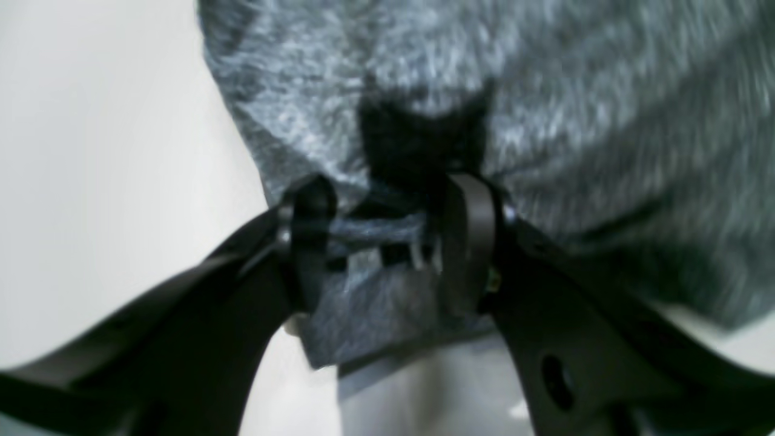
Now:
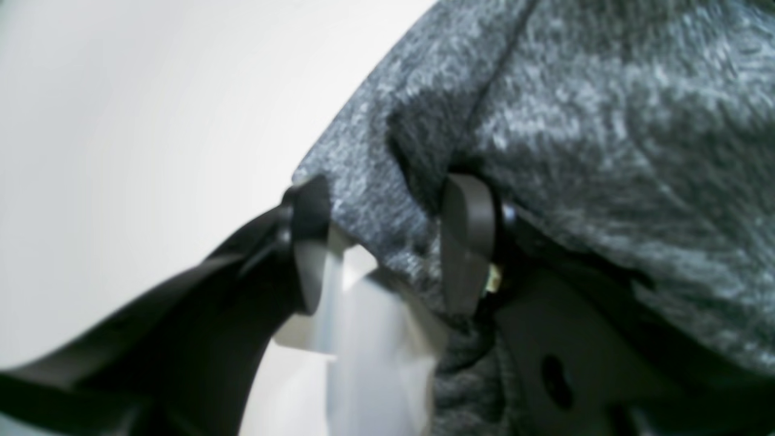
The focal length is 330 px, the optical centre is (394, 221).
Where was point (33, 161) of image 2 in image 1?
out of view
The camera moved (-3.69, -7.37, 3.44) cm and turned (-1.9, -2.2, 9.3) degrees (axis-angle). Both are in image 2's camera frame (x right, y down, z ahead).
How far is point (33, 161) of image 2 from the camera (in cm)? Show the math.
Match in image 1: out of view, so can't triangulate
Depth by eye ~ 13.5 cm
